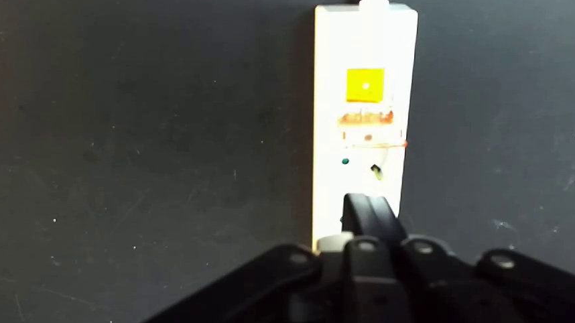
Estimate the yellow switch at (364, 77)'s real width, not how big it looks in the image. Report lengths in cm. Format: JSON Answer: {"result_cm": 2.0}
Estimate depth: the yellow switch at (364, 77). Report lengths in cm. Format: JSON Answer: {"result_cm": 27.5}
